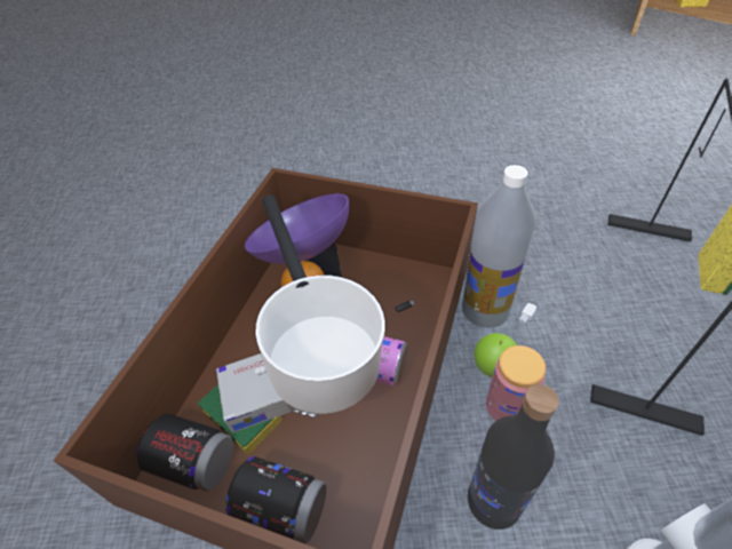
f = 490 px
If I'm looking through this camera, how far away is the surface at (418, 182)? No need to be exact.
about 1176 millimetres
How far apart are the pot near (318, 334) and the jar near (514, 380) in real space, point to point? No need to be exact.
about 292 millimetres
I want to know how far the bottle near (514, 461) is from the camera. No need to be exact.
about 519 millimetres
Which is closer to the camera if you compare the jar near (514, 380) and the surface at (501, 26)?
the jar near (514, 380)
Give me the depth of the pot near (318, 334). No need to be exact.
about 751 millimetres
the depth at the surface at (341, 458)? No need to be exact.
about 736 millimetres
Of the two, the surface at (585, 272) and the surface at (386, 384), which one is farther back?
the surface at (585, 272)
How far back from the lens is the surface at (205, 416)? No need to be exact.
about 791 millimetres
